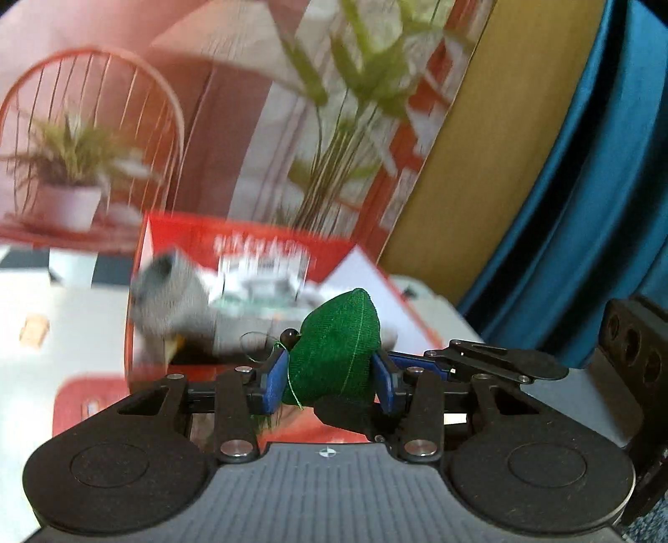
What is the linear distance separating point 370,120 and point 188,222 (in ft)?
1.342

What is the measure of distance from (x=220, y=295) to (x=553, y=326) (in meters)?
0.614

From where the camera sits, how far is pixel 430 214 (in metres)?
0.724

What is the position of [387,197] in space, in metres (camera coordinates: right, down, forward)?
(0.131, -0.188, 0.677)

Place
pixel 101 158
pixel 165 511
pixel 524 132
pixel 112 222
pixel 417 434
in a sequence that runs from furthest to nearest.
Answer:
pixel 524 132 → pixel 112 222 → pixel 101 158 → pixel 417 434 → pixel 165 511

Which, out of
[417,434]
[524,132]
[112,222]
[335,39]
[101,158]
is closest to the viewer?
[417,434]

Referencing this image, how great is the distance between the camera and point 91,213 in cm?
43.3

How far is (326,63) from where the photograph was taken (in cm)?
45.1

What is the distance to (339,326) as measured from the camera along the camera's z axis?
0.149m

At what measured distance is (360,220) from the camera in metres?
0.688

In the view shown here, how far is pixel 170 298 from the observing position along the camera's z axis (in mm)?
201

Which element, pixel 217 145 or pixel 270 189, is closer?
pixel 217 145

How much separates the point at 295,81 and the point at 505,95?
496mm

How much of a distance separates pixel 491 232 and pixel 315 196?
0.460 metres

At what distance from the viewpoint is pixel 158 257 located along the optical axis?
216mm

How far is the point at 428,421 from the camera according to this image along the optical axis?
0.228 ft

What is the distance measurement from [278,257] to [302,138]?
10.05 inches

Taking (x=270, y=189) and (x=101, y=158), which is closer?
(x=101, y=158)

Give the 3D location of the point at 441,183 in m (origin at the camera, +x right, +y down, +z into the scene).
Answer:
(0.265, -0.231, 0.685)

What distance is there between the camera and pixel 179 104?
40.1cm

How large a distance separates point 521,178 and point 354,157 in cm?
43.2

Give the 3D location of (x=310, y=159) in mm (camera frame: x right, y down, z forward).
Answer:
(-35, -230, 560)

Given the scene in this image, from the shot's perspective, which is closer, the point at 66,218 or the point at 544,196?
the point at 66,218
